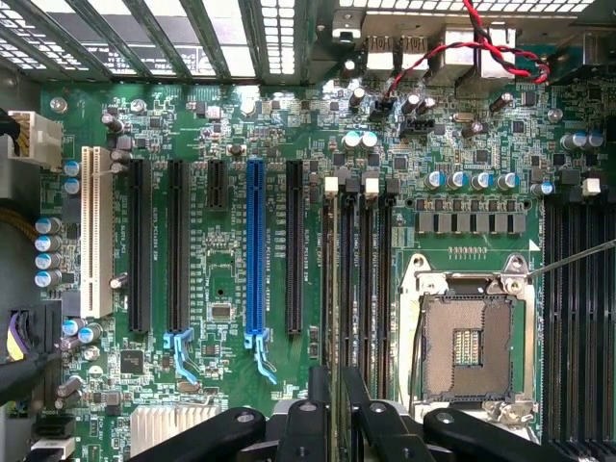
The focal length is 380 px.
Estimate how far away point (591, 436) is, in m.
0.210
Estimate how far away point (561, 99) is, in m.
0.213
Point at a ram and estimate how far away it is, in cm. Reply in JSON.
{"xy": [332, 289], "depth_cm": 20.5}
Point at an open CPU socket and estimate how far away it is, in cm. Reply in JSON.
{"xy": [469, 346], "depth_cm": 21.0}
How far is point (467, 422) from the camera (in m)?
0.093
